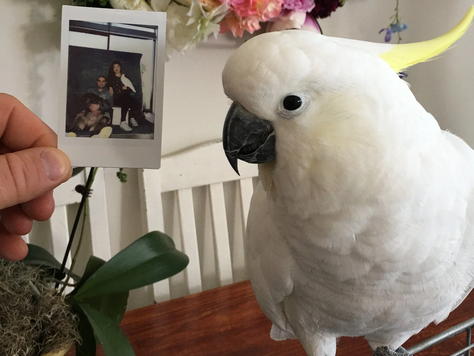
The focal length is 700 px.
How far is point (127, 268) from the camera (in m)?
0.516
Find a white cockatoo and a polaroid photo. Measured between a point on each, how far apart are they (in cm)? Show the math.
White cockatoo: at (355, 201), depth: about 37.3 cm
Polaroid photo: at (111, 87), depth: about 41.0 cm
Gap in the image plane: about 15.3 cm
Depth gap = 41.0 - 37.3 = 3.7 cm
Total distance = sqrt(gap in the image plane^2 + depth gap^2) = sqrt(15.3^2 + 3.7^2) = 15.7 cm
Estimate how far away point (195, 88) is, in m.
0.821
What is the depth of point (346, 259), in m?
0.385
